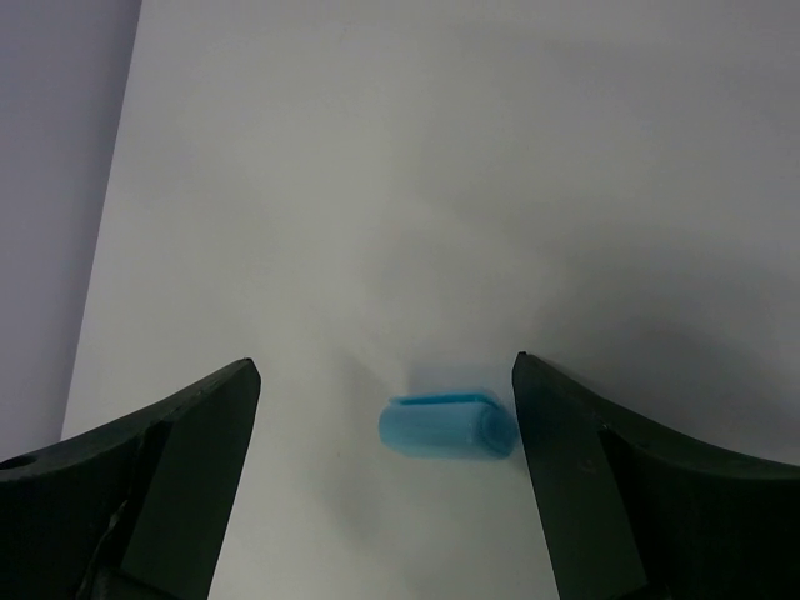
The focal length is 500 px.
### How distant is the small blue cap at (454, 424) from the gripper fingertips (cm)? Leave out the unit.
2.6

